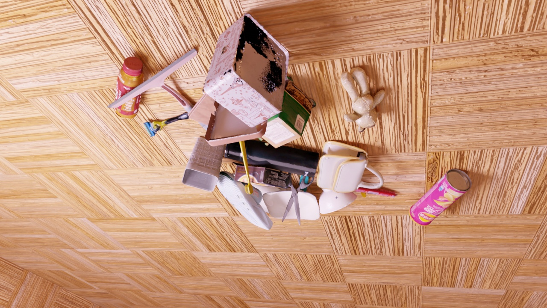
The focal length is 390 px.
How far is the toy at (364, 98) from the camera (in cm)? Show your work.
Edge pixels: (357, 67), (362, 132)
Physical size across the line of sight ≈ 13.9 cm
Size in the image = √((362 - 357)² + (132 - 67)²) = 65 px
Distance from the camera = focal length × physical size / size in the image = 390 × 13.9 / 65 = 83.4 cm
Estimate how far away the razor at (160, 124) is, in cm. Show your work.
Edge pixels: (146, 129), (188, 118)
Physical size across the line of sight ≈ 11.4 cm
Size in the image = √((188 - 146)² + (129 - 118)²) = 43 px
Distance from the camera = focal length × physical size / size in the image = 390 × 11.4 / 43 = 103.4 cm
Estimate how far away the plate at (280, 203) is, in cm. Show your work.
Edge pixels: (262, 207), (319, 210)
Physical size across the line of sight ≈ 17.1 cm
Size in the image = √((319 - 262)² + (210 - 207)²) = 57 px
Distance from the camera = focal length × physical size / size in the image = 390 × 17.1 / 57 = 117.0 cm
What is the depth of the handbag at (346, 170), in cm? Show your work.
Edge pixels: (316, 180), (383, 180)
Physical size across the line of sight ≈ 17.7 cm
Size in the image = 383 - 316 = 67 px
Distance from the camera = focal length × physical size / size in the image = 390 × 17.7 / 67 = 103.0 cm
